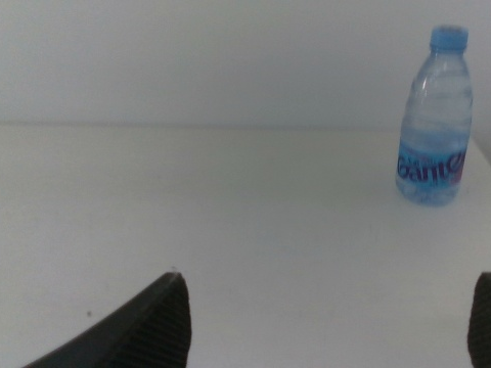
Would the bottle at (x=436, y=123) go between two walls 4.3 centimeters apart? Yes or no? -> no
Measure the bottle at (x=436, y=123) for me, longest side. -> 16.9 centimeters
